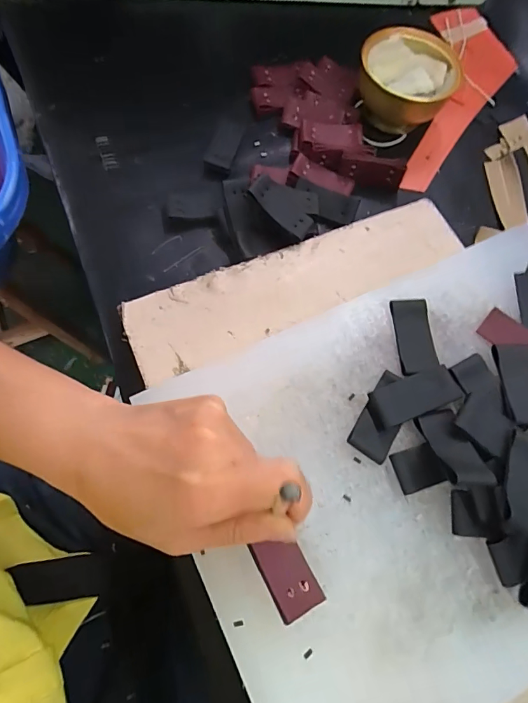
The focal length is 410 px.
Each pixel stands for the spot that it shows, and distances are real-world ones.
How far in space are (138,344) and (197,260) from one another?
106mm

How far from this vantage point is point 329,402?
0.940 ft

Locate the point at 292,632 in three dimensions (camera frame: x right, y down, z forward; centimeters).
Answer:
(1.7, 16.1, 23.6)

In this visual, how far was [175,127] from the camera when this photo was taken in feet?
1.459

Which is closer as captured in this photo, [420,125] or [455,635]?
[455,635]

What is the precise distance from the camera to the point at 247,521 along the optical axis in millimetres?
190

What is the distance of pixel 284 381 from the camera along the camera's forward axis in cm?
29.0

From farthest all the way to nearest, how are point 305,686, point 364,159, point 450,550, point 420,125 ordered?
point 420,125
point 364,159
point 450,550
point 305,686

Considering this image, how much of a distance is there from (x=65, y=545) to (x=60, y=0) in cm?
59.4

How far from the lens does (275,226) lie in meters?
0.352

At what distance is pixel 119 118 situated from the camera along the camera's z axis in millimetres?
452

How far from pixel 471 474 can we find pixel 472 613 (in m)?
0.084

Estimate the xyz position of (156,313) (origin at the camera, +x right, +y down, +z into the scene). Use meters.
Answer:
(-0.085, -0.030, 0.325)

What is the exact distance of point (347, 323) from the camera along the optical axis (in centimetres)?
31.1

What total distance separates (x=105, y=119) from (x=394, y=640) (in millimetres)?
527

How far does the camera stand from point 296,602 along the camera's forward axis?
0.755 feet

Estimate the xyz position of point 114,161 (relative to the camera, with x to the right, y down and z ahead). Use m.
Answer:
(-0.148, -0.187, 0.406)

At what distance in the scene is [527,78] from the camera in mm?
490

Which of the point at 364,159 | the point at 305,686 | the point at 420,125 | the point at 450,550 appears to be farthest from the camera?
the point at 420,125

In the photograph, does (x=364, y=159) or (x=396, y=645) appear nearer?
(x=396, y=645)

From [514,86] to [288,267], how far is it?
1.283 ft

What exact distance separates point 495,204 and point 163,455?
41.1cm

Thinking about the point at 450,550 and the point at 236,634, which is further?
the point at 450,550
